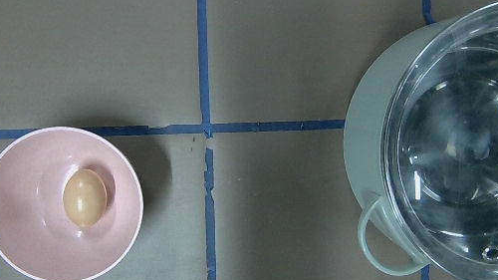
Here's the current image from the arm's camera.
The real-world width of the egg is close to 4.9 cm.
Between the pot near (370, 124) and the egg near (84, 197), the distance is 28.7 cm.
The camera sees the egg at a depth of 46.3 cm.
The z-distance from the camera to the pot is 40.9 cm.
